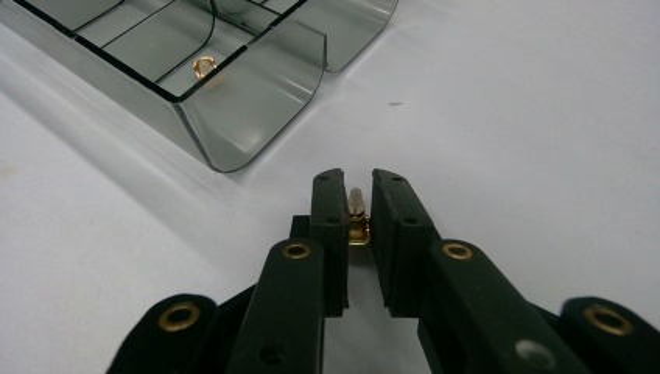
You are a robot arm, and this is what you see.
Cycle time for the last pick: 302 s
depth of the surface at 578,45 Answer: 6.2 inches.
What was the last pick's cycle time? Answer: The last pick's cycle time was 302 s.
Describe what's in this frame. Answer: A black two-jaw gripper is positioned around a small gold-coloured part on a white surface, with a clear grey divided tray at the upper left.
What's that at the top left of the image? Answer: A see-through divided tray
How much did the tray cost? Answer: I can't tell its price from a photo.
